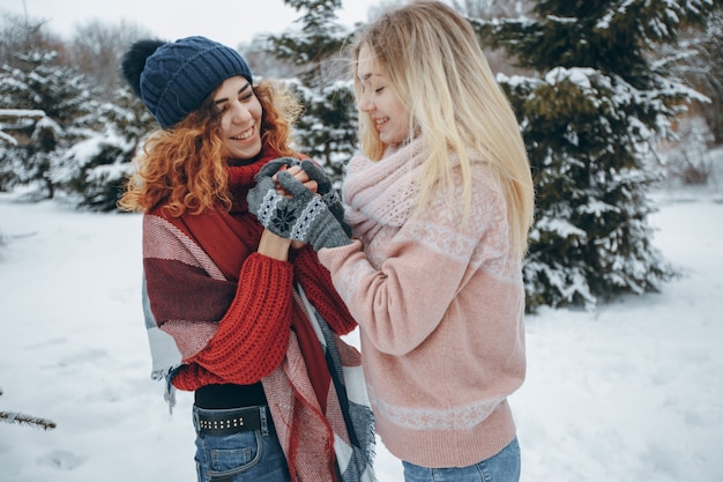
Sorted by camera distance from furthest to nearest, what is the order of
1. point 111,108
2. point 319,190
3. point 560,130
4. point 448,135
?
point 111,108 > point 560,130 > point 319,190 > point 448,135

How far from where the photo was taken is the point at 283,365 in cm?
136

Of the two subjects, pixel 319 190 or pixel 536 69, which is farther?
pixel 536 69

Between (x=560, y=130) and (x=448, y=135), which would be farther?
(x=560, y=130)

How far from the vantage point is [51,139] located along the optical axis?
12734mm

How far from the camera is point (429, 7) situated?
3.98 feet

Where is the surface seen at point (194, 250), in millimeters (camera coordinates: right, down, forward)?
(-497, 27, 1313)

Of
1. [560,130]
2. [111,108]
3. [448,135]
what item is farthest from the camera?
[111,108]

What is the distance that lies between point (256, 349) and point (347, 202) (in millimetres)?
496

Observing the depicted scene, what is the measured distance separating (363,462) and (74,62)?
35.3m

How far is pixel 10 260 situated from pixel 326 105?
486 cm

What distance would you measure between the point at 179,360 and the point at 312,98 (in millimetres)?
5065

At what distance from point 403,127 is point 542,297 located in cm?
380

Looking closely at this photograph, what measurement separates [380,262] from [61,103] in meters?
14.8

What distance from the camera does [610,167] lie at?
4.61 m

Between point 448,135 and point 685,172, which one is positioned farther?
point 685,172

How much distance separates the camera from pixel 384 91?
47.9 inches

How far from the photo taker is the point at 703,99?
3.93m

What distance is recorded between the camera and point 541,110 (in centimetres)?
405

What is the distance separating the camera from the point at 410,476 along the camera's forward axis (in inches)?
49.6

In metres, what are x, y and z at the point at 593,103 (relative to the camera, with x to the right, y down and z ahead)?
(2.07, -1.23, 3.94)

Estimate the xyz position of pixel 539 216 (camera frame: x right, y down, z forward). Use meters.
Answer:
(1.89, -0.26, 4.67)

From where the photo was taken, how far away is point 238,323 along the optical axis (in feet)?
4.02
